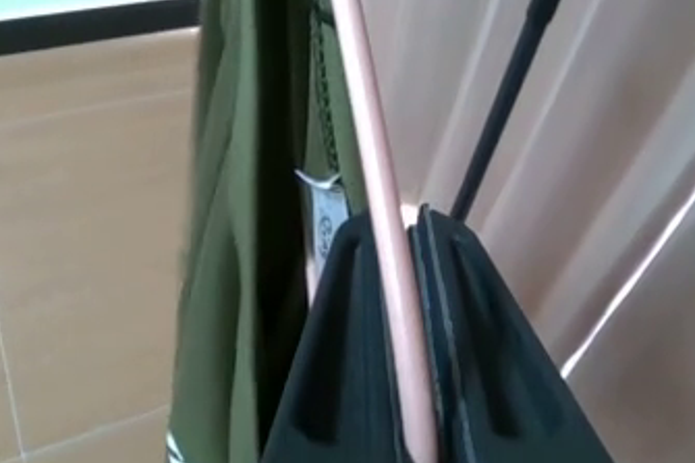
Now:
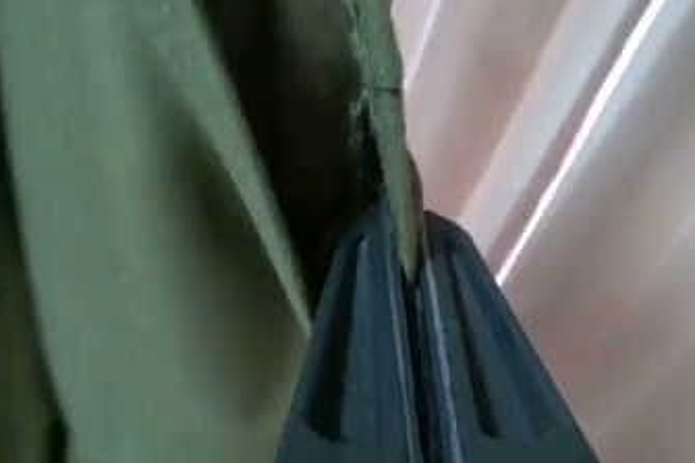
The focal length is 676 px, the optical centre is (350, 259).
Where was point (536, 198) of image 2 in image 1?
[665, 218]
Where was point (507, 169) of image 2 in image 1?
[638, 189]
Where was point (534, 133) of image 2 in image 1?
[666, 159]
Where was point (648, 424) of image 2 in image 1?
out of view
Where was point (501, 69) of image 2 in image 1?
[638, 99]
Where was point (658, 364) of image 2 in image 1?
out of view
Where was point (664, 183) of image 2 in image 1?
out of view
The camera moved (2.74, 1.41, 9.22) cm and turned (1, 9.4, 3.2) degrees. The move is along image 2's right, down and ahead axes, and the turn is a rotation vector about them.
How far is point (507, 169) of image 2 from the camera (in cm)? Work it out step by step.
Same point in image 1: (638, 189)
Lens distortion: small
With the camera's turn undone = (638, 189) rotated by (-1, -9.4, -3.2) degrees = (510, 192)
Disparity in y = 192 - 169 = 23 px
Pixels from centre = 192 - 259 = -67 px
Depth = (focal length * move down - pixels from centre * move ahead) / disparity = (676 * 1.41 - (-67) * 9.22) / 23 = (953.16 - (-617.74)) / 23 = 1570.9 / 23 = 68.3 cm
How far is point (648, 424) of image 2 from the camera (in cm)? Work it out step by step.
Same point in image 1: out of view, so can't triangulate
Depth by eye ≈ 71.6 cm
